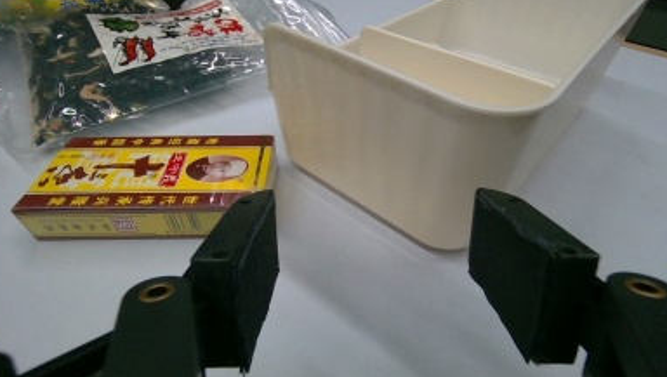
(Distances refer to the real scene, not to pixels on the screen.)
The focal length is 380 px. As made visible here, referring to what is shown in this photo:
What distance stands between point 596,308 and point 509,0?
30.7cm

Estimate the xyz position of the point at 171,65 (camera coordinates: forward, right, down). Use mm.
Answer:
(286, -122, -93)

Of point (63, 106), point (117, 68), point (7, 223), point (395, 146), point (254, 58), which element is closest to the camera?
point (395, 146)

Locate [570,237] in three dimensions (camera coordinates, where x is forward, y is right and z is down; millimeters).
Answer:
(72, 46, 10)

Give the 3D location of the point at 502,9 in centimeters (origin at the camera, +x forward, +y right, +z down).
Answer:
(30.8, 14.0, -14.8)

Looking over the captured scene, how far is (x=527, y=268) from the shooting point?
0.074 m

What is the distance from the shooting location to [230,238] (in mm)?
76

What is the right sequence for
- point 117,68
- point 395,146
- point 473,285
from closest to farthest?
point 395,146, point 473,285, point 117,68

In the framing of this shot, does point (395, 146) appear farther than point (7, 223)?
No

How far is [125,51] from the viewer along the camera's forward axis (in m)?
0.295

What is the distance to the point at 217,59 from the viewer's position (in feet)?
0.985

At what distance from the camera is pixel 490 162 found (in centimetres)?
13.4

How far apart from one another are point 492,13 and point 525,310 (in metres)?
0.310

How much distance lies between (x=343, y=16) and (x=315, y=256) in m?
0.325

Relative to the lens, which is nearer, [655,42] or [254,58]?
[254,58]

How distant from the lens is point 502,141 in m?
0.125

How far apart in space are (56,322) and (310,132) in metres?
0.144

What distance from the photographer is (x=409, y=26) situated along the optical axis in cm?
29.4

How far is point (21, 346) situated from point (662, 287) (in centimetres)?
21.7

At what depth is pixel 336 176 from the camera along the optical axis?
20.6cm

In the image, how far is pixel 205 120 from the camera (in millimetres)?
277

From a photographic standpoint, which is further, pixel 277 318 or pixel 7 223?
pixel 7 223

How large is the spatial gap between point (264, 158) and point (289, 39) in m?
0.069
